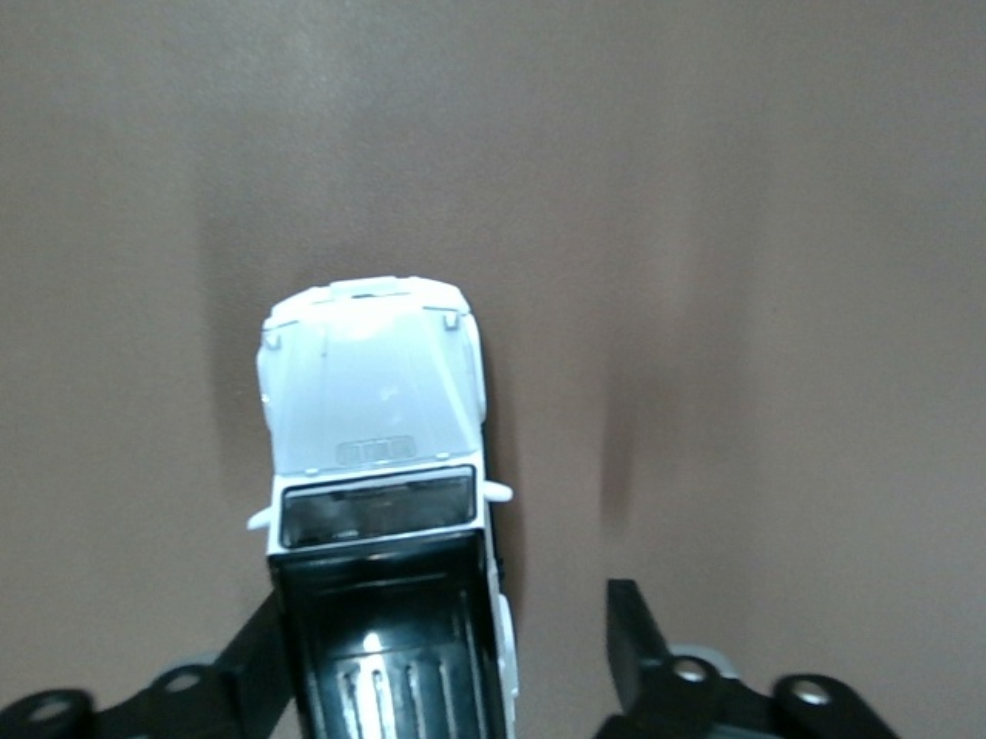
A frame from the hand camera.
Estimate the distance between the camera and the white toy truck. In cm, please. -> 12.3 cm.
